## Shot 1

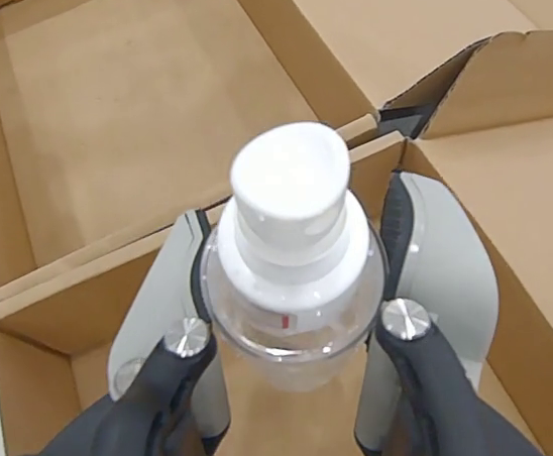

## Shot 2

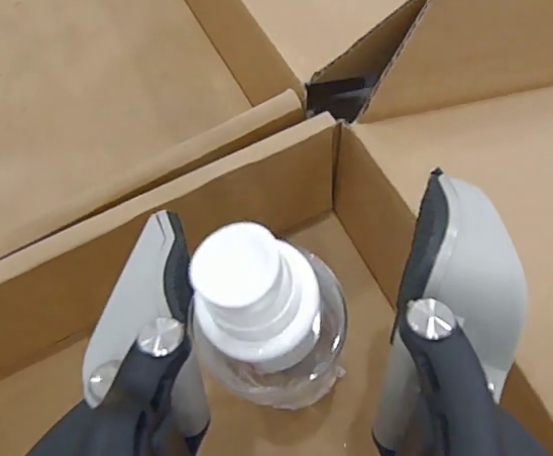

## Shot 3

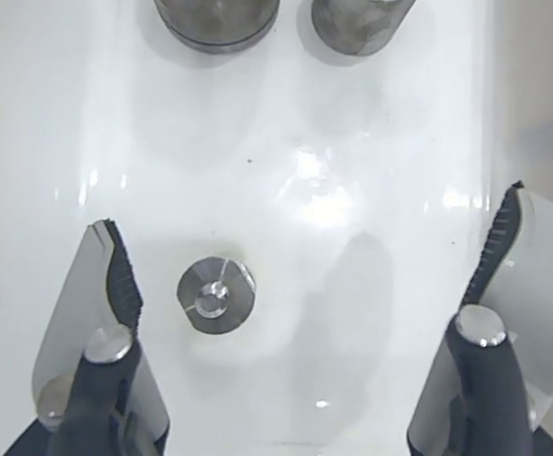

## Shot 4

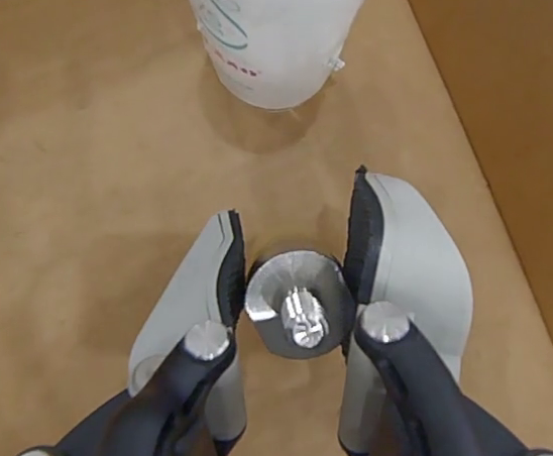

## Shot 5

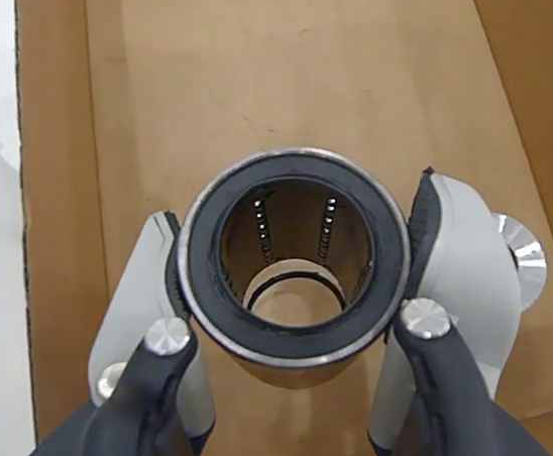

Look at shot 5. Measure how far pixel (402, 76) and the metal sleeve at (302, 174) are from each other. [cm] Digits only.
14.4

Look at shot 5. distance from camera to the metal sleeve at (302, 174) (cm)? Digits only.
11.3

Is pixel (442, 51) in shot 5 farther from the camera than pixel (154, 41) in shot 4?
yes

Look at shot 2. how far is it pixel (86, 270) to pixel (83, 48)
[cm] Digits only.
16.7

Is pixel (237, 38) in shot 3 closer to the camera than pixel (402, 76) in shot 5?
yes

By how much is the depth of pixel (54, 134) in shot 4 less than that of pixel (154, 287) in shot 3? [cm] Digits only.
4.3

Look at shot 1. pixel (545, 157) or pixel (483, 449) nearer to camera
pixel (483, 449)

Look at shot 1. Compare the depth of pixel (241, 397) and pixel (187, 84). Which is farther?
pixel (187, 84)

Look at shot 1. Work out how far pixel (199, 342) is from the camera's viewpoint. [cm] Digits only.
8.9

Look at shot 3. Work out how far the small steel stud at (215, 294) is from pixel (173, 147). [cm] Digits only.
6.3

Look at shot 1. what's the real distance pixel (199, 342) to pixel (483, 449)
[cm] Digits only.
5.0

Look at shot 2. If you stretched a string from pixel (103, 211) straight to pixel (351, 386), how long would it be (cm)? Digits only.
11.8

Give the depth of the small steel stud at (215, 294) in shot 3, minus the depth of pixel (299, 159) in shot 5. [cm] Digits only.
6.8

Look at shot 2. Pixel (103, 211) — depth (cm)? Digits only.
17.1

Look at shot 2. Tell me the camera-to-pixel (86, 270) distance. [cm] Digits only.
17.9

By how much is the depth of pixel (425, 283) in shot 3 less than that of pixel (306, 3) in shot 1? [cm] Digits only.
8.2

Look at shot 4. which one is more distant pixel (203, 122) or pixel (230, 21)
pixel (203, 122)

